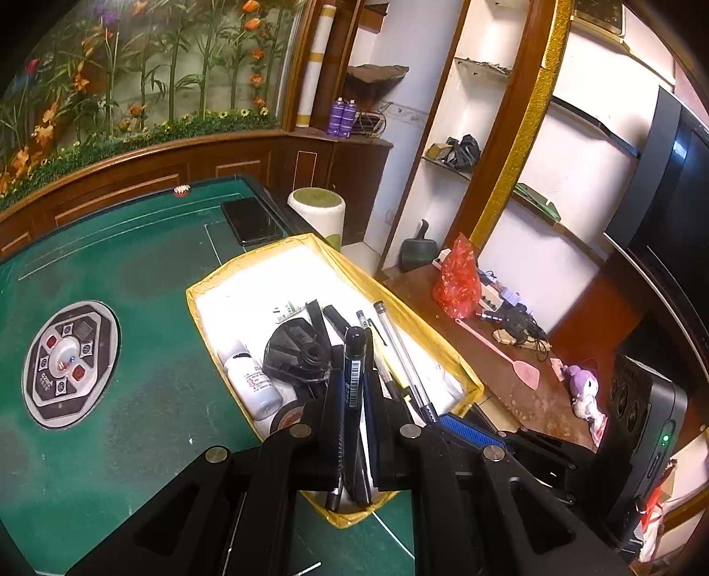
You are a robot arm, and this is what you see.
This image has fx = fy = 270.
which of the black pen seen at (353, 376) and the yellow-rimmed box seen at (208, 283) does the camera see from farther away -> yellow-rimmed box
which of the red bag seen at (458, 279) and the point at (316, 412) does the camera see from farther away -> red bag seen at (458, 279)
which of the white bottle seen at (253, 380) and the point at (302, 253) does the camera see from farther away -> point at (302, 253)
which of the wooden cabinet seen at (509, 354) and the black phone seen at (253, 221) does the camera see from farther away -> wooden cabinet
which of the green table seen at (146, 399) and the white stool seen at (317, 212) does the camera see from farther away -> white stool
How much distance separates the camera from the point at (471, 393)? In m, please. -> 0.239
